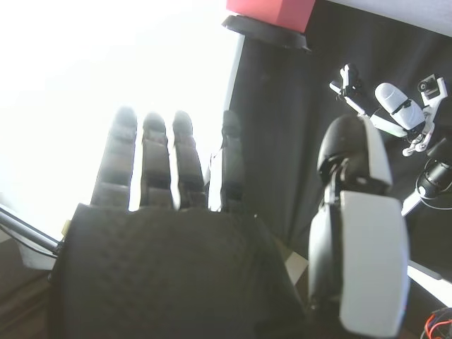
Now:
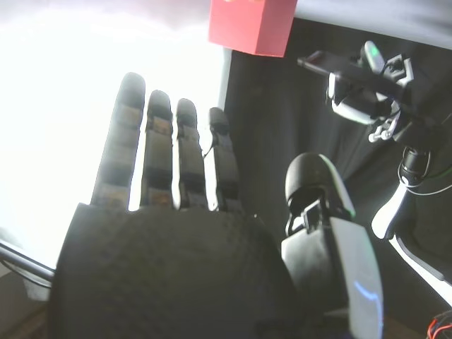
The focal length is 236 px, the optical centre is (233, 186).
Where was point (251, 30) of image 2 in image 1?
out of view
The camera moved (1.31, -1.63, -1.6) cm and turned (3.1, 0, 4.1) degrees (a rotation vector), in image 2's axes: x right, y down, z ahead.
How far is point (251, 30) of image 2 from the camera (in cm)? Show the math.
In image 1: out of view, so can't triangulate
Estimated depth ≈ 36.1 cm
